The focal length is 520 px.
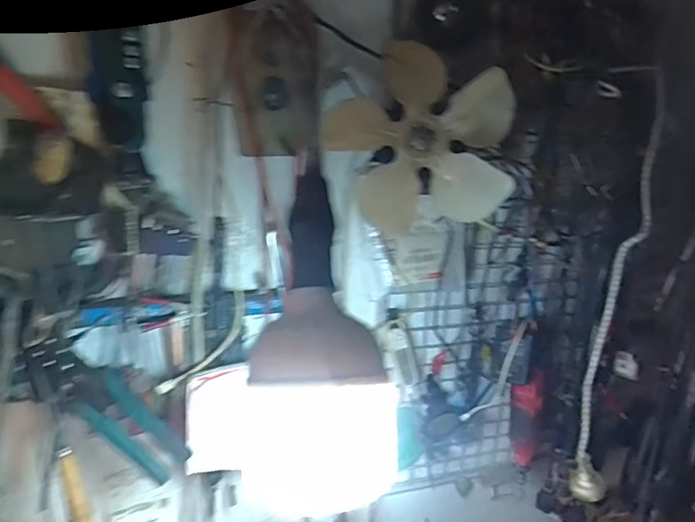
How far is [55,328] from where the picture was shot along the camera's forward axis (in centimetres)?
51.3

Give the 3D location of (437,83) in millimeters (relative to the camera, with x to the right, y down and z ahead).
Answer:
(92, -181, 532)

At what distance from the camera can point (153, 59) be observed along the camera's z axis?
515 mm

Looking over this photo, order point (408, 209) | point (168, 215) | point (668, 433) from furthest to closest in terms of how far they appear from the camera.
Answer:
point (668, 433) > point (168, 215) > point (408, 209)

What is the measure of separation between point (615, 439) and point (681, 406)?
0.196 metres

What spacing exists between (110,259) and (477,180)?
15.20 inches

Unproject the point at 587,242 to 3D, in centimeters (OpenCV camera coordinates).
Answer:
(35.2, -2.8, 76.6)

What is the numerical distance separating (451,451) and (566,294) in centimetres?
29.7

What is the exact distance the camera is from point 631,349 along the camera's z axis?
0.683 meters

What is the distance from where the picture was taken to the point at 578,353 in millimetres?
761

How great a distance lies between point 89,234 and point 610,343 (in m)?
0.663

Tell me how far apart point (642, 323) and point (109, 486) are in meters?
0.695

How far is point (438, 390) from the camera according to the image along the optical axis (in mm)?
754

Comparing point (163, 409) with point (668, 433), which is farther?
point (668, 433)

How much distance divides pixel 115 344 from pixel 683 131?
2.316 feet

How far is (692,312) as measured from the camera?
0.585 metres

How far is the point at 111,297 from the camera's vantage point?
558 millimetres

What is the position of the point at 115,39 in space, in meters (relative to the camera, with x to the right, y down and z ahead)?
(-0.212, -0.202, 0.476)

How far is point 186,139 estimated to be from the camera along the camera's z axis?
0.551 m

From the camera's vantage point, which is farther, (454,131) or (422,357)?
(422,357)

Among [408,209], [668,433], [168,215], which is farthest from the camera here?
[668,433]

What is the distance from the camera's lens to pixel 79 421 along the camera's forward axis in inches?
21.43

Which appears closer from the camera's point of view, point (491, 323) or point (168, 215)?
point (168, 215)
